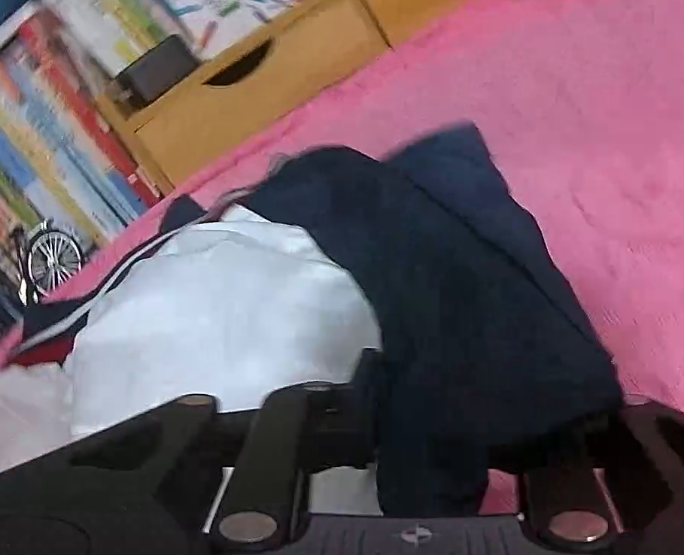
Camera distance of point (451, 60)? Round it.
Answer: The picture puts point (451, 60) at a depth of 0.40 meters.
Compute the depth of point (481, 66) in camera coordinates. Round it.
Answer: Relative to the camera, point (481, 66) sits at a depth of 0.36 meters.
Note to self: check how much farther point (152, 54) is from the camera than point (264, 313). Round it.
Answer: Compared with point (264, 313), point (152, 54) is farther from the lens by 0.27 meters.
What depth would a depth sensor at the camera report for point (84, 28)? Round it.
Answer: The picture puts point (84, 28) at a depth of 0.48 meters.
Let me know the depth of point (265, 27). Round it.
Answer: Measured from the camera, point (265, 27) is 0.46 meters away.
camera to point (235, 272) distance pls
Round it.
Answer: The picture puts point (235, 272) at a depth of 0.23 meters.
